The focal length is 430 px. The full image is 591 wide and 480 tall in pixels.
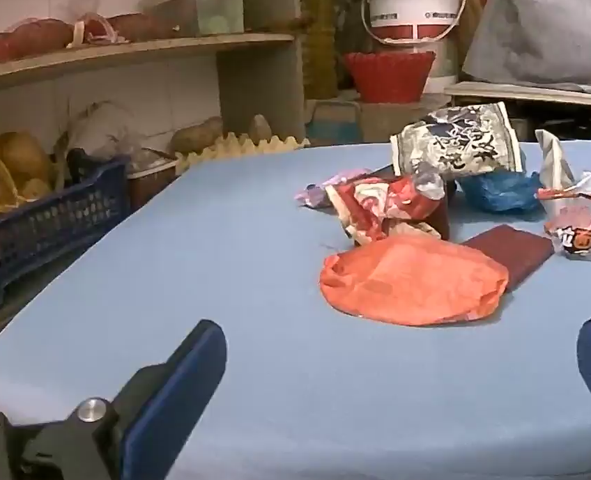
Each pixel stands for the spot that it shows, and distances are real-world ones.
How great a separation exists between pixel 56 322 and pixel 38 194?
342 millimetres

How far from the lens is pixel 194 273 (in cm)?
37.2

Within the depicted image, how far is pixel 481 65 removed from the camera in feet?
3.415

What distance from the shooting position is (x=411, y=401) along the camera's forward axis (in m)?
0.208

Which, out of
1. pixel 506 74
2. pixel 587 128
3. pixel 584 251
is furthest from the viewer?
pixel 506 74

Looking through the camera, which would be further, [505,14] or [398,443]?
[505,14]

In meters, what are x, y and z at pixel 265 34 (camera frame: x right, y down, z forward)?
(-0.082, -0.441, 0.864)

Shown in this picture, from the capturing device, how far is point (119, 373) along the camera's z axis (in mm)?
257

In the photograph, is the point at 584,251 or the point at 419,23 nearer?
the point at 584,251

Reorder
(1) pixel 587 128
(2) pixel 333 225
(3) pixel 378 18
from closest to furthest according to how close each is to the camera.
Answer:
(2) pixel 333 225
(1) pixel 587 128
(3) pixel 378 18

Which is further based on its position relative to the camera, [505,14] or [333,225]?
[505,14]

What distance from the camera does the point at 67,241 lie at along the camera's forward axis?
1.895 ft

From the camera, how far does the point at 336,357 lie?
0.825 feet

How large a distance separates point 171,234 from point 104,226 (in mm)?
241

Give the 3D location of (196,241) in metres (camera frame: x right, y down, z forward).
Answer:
(-0.101, 0.003, 0.433)

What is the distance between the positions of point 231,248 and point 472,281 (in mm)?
231

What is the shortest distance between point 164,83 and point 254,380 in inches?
35.54

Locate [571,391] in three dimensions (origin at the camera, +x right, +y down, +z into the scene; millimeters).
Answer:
(140, 86, 184)

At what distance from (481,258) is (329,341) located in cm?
11.4

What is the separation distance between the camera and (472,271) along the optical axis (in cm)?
26.4

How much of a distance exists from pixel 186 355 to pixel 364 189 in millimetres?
257

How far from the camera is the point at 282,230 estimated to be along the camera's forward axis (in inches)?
16.85

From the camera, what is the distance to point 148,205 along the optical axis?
563mm
